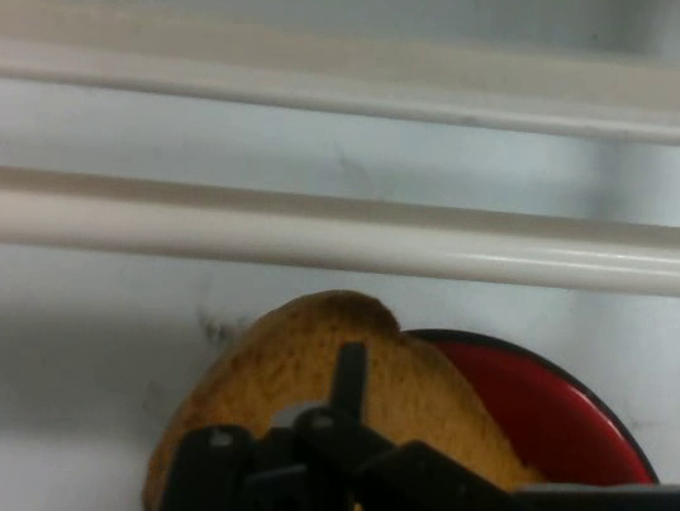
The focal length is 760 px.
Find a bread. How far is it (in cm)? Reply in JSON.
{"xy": [280, 365], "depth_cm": 23.2}
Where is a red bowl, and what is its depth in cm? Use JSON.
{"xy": [561, 429], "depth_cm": 27.3}
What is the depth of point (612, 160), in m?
0.375
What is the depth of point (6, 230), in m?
0.210
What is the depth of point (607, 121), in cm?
20.9
